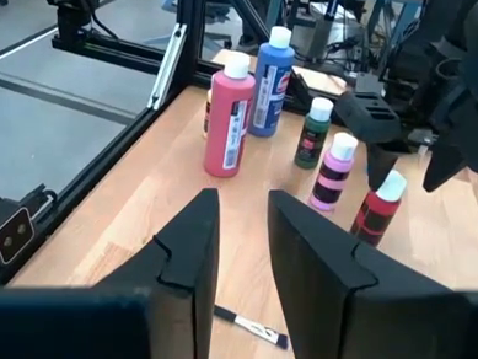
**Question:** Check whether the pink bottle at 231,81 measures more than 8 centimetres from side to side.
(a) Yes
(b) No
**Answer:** (b) No

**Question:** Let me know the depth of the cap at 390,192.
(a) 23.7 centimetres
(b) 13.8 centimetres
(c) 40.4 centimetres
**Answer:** (c) 40.4 centimetres

